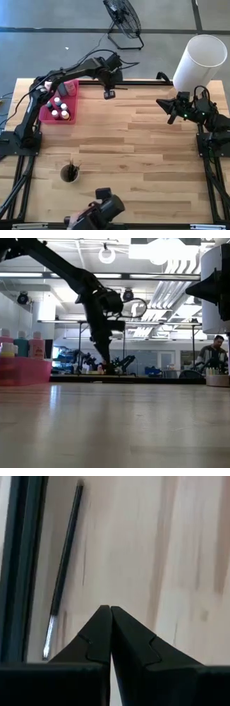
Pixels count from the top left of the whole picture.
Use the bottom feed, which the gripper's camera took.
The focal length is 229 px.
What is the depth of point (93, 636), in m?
0.074
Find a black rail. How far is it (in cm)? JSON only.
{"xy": [20, 558], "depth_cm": 15.6}
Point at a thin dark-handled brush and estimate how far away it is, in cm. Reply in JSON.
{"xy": [65, 564], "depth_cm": 17.0}
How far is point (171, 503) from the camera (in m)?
0.159
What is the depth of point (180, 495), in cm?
15.8
